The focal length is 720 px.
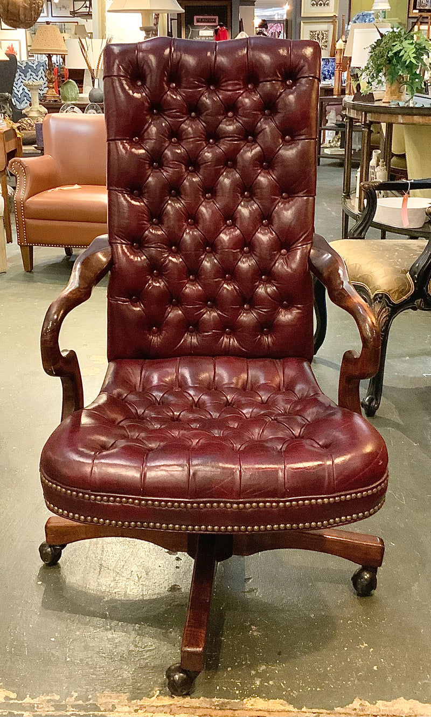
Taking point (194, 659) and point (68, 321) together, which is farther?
point (68, 321)

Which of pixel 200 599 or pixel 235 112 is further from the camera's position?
pixel 235 112

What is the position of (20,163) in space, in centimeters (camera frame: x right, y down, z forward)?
(-105, -104, 386)

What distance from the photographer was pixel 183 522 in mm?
1268

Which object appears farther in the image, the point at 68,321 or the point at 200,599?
the point at 68,321

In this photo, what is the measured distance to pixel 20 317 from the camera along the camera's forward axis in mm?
3301

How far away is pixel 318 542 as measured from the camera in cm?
157

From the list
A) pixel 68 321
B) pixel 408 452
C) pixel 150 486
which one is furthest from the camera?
pixel 68 321

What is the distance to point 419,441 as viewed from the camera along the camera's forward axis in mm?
2260

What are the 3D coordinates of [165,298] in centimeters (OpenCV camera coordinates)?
(-13, -15, 185)

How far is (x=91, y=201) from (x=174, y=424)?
8.17ft

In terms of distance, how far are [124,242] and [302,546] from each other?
858 mm

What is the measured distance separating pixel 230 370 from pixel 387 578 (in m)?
0.61

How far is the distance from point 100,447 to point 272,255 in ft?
2.48

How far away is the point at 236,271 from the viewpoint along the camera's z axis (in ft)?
6.11

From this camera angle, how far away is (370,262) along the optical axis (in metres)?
2.37

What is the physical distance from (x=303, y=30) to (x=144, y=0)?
680 centimetres

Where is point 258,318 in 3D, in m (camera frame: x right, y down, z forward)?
(0.11, -0.10, 1.86)

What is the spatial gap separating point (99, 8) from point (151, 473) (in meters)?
7.87

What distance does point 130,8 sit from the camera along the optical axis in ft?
12.4

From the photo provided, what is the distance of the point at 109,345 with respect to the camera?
184cm

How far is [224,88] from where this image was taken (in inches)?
70.9

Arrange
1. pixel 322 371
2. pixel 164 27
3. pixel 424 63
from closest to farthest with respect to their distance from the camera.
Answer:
pixel 322 371
pixel 424 63
pixel 164 27
